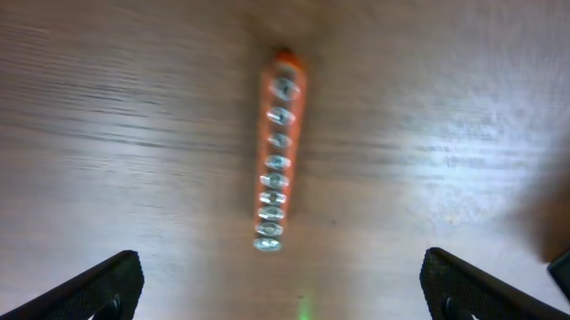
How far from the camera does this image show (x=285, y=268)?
24.2 centimetres

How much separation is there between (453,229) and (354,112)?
0.12 meters

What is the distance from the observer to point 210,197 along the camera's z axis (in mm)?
188

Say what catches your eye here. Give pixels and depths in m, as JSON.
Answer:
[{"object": "orange bit strip", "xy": [279, 151], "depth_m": 0.139}]

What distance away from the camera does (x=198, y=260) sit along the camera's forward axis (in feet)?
0.79

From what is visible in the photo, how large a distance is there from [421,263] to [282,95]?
0.19 metres

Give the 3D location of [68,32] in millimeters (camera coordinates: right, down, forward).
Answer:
(-90, -54, 123)

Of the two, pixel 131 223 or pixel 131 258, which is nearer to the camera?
pixel 131 258

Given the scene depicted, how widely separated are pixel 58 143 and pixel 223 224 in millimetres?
109

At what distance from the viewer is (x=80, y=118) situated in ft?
0.50

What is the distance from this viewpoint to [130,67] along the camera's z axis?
13.2 centimetres

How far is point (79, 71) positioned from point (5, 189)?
119 millimetres

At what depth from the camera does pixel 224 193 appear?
18.5 centimetres

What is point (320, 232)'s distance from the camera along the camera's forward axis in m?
0.21

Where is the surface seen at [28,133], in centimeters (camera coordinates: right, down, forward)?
(-14.0, -1.4, 15.9)

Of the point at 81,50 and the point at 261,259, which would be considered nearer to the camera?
the point at 81,50

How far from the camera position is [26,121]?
6.07 inches

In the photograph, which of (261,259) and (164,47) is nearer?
(164,47)
